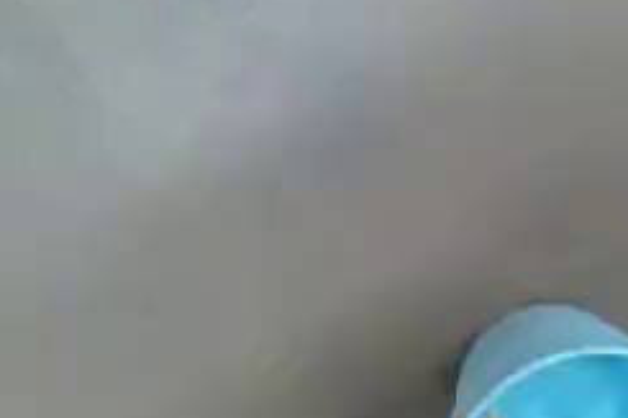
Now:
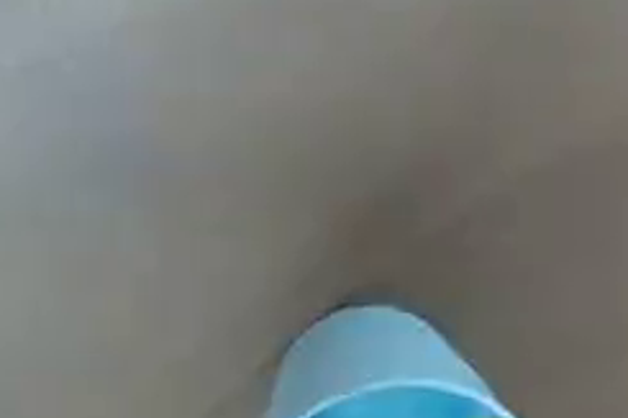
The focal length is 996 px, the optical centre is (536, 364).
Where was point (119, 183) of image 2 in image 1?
[345, 161]
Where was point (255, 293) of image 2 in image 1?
[447, 283]
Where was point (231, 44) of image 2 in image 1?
[468, 47]
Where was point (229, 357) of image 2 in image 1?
[413, 343]
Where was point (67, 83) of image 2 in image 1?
[317, 64]
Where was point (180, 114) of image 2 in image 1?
[411, 104]
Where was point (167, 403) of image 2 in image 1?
[348, 380]
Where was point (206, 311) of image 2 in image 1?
[400, 294]
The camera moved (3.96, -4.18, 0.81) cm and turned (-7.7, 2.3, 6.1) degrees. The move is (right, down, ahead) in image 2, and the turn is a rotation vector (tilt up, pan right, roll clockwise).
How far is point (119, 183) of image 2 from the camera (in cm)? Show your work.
Match in image 1: (345, 161)
Lens distortion: small
Without the rotation = (345, 161) rotated by (7.7, -2.3, -6.1) degrees = (267, 39)
Disparity in x = 267 - 119 = 148 px
Pixels from centre = 267 - 536 = -269 px
Depth = (focal length × move right - pixels from centre × move ahead) / disparity = (996 × 3.96 - (-269) × 0.81) / 148 = (3944.16 - (-217.89)) / 148 = 4162.05 / 148 = 28.1 cm
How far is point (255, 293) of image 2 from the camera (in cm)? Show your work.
Match in image 1: (447, 283)
Lens distortion: small
Without the rotation = (447, 283) rotated by (7.7, -2.3, -6.1) degrees = (389, 158)
Disparity in y = 158 - 293 = -135 px
Pixels from centre = 158 - 364 = -206 px
Depth = (focal length × move down - pixels from centre × move ahead) / disparity = (996 × (-4.18) - (-206) × 0.81) / (-135) = (-4163.28 - (-166.86)) / (-135) = -3996.42 / (-135) = 29.6 cm
